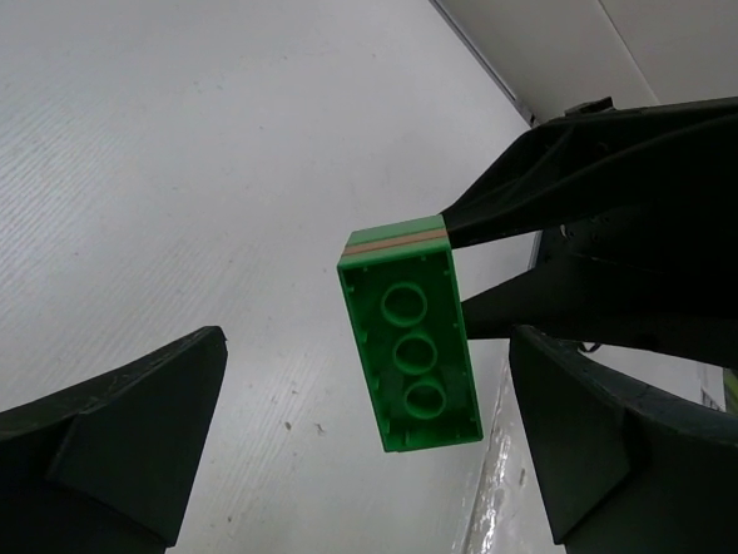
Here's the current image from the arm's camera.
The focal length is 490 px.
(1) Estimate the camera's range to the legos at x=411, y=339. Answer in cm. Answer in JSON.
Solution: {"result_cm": 14.0}
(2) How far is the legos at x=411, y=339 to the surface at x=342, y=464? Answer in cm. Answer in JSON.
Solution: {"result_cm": 26.8}
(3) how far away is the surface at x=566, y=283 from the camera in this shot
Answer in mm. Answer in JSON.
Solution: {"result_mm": 191}
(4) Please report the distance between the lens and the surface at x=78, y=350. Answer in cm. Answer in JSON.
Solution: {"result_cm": 28.7}
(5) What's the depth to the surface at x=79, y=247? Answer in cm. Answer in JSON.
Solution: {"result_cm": 30.2}
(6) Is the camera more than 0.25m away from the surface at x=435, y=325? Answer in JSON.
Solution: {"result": false}
